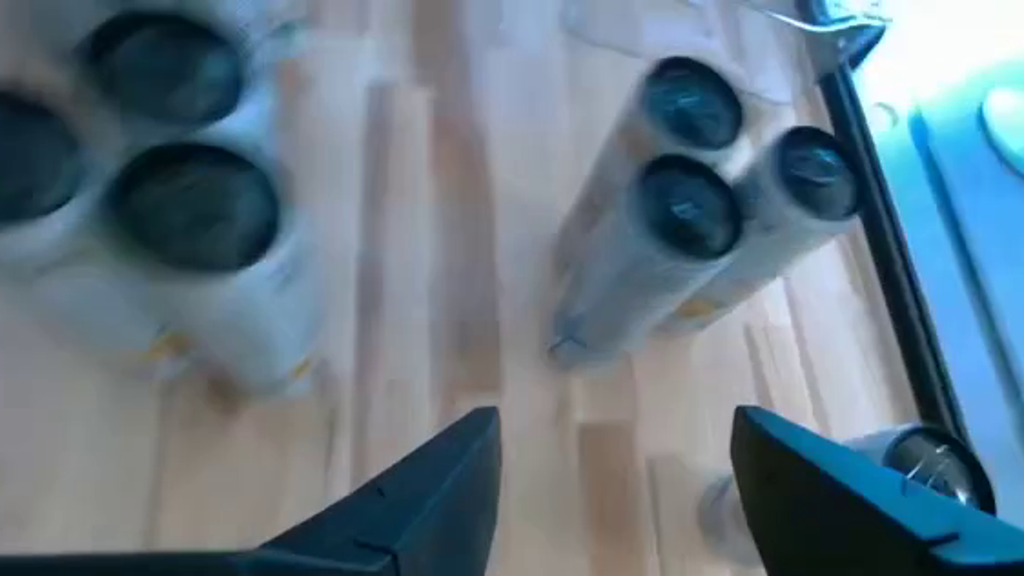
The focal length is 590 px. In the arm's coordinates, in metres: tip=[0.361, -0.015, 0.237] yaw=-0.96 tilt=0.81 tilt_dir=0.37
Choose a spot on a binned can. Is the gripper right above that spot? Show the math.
Binned can: at (206, 228)
Where the gripper would land: (479, 535)
Error right in the picture ≈ -0.112 m
Error up in the picture ≈ 0.079 m
Picture right, in the arm's axes = (cos(yaw), sin(yaw)) = (cos(-0.96), sin(-0.96)) = (0.574, -0.819)
Picture up, in the arm's axes = (-sin(yaw), cos(yaw)) = (0.819, 0.574)
Move = error right × picture right + error up × picture up = -0.112 × (0.574, -0.819) + 0.079 × (0.819, 0.574) = (0.000, 0.137) m
Goal = tip + move = (0.361, -0.015) + (0.000, 0.137) = (0.361, 0.122) m
Length of the move = √(0.000² + 0.137²) = 0.137 m
Lined up (within 0.02 m)? 0.137 ≥ 0.02, so no
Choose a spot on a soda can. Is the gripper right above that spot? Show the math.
Soda can: at (37, 172)
Where the gripper would land: (479, 535)
Error right in the picture ≈ -0.164 m
Error up in the picture ≈ 0.092 m
Picture right, in the arm's axes = (cos(yaw), sin(yaw)) = (cos(-0.96), sin(-0.96)) = (0.574, -0.819)
Picture up, in the arm's axes = (-sin(yaw), cos(yaw)) = (0.819, 0.574)
Move = error right × picture right + error up × picture up = -0.164 × (0.574, -0.819) + 0.092 × (0.819, 0.574) = (-0.019, 0.187) m
Goal = tip + move = (0.361, -0.015) + (-0.019, 0.187) = (0.342, 0.172) m
Length of the move = √((-0.019)² + 0.187²) = 0.188 m
Lined up (within 0.02 m)? 0.188 ≥ 0.02, so no
